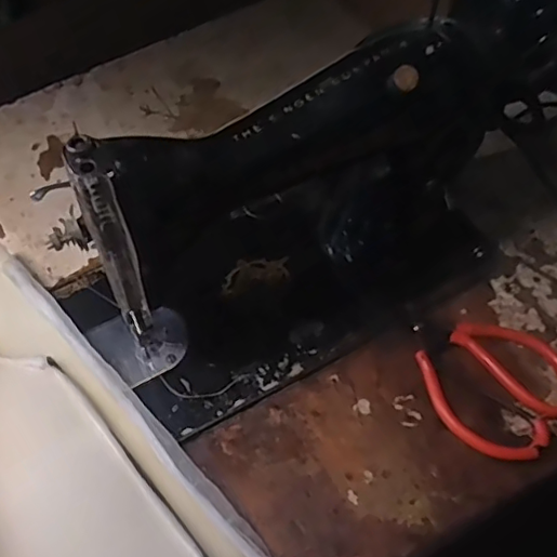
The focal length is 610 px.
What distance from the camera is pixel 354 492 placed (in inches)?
16.28

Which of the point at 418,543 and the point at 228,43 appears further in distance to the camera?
the point at 228,43

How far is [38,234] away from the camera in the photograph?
0.538 meters

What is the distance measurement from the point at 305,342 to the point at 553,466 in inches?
7.64

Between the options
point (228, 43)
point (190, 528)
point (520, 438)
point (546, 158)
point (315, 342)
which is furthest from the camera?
point (228, 43)

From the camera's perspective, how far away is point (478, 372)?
46.4 cm

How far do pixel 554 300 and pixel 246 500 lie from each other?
0.293 metres

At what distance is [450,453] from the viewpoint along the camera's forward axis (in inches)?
16.95

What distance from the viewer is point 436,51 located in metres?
0.392

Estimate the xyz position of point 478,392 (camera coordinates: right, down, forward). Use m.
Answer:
(0.148, 0.085, 0.459)

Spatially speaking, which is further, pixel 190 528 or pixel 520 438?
pixel 520 438

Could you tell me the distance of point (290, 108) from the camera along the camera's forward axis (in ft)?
1.235

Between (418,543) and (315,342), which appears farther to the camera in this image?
(315,342)

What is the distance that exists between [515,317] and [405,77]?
0.226 m

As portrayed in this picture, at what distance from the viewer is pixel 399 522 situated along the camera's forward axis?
0.402 m

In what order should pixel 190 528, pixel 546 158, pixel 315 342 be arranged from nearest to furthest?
pixel 190 528 → pixel 315 342 → pixel 546 158

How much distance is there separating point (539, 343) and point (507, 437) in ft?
0.271

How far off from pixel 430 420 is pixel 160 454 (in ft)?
0.642

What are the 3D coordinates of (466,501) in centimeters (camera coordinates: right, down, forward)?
(12.7, 15.2, 41.3)

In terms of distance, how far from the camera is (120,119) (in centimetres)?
62.3

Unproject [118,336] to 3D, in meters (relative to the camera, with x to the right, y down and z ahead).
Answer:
(-0.129, 0.047, 0.479)

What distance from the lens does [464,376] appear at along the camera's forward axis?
466 mm

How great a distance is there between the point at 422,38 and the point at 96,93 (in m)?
0.378
